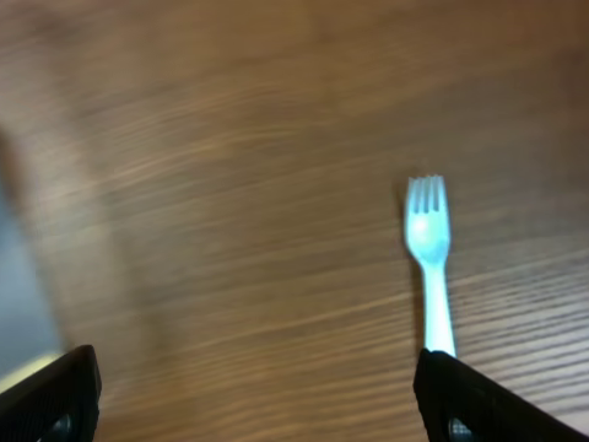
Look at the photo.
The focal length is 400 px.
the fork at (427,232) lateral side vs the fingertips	Right
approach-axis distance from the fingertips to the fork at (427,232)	15.0 cm
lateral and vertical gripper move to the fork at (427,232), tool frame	Right by 9.8 cm, then down by 3.9 cm
